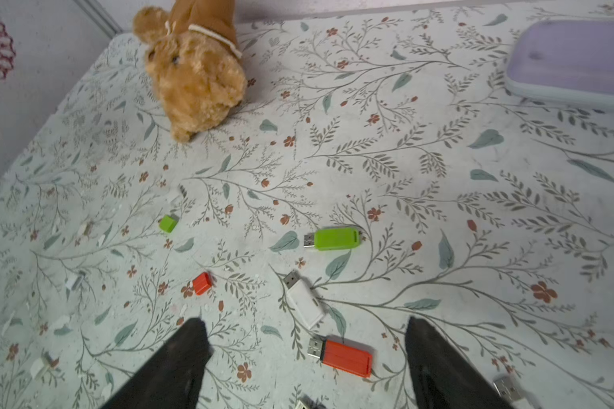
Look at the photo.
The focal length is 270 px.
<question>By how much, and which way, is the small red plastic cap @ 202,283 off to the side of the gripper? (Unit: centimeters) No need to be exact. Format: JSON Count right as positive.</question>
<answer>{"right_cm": -11}</answer>
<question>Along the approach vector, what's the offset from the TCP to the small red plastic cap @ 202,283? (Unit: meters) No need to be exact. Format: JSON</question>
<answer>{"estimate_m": 0.15}</answer>
